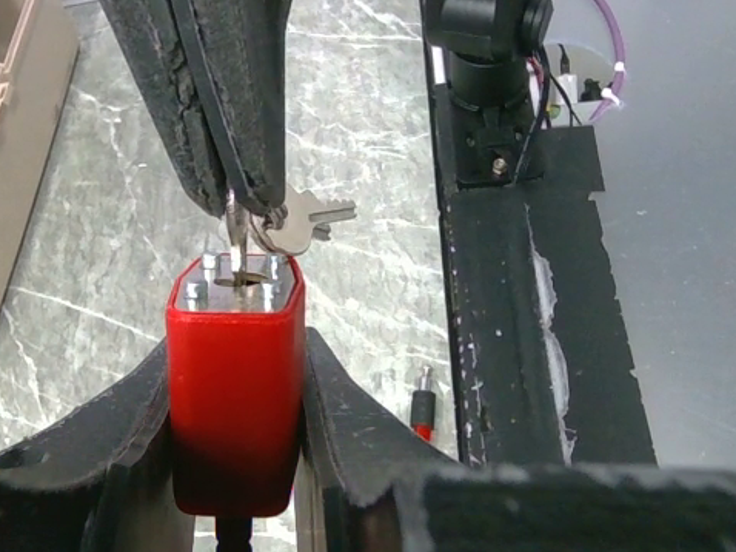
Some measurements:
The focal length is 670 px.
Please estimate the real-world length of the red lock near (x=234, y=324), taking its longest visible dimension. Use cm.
3.2 centimetres
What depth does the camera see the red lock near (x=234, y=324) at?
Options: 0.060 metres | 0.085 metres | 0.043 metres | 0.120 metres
0.085 metres
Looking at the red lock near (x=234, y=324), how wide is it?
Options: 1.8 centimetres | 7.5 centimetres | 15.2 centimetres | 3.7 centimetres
1.8 centimetres
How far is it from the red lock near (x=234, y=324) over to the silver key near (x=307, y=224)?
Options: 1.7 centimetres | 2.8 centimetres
2.8 centimetres
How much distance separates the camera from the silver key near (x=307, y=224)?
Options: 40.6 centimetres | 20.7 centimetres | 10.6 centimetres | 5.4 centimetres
10.6 centimetres
